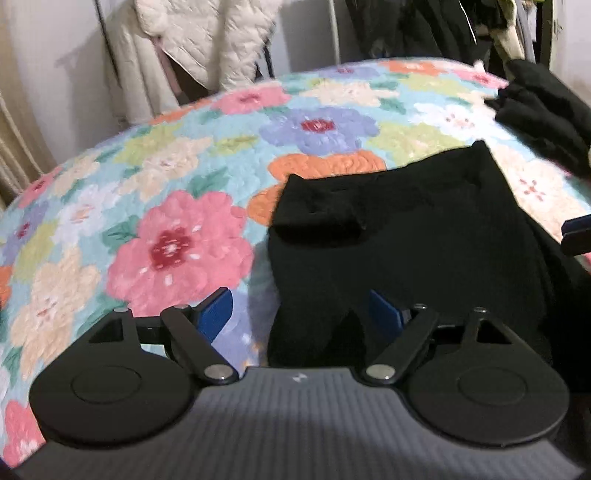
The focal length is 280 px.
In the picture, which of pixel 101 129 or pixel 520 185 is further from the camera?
pixel 101 129

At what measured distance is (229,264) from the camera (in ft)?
0.697

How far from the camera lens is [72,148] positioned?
889mm

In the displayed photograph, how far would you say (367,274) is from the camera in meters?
0.182

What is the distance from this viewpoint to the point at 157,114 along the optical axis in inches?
27.50

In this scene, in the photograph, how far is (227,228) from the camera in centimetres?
23.9

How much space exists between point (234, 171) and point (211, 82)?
1.866ft

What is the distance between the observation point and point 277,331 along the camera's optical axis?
15.9 cm

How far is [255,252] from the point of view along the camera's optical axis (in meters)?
0.217

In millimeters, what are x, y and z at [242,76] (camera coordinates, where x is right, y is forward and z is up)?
(-152, 666, 425)

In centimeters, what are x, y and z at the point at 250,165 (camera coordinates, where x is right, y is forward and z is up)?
(-5.2, 29.9, 7.3)

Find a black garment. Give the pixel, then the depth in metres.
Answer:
[406, 244], 0.196 metres

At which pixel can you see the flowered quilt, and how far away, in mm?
[177,244], 236 mm

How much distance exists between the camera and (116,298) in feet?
0.672

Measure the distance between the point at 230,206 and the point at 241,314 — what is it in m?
0.112

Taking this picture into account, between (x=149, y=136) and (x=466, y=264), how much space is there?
1.774 feet

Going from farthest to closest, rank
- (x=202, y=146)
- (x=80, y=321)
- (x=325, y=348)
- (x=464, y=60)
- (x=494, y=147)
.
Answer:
(x=464, y=60) > (x=202, y=146) > (x=494, y=147) > (x=80, y=321) > (x=325, y=348)

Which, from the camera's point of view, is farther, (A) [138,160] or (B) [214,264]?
(A) [138,160]

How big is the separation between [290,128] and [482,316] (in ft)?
1.081
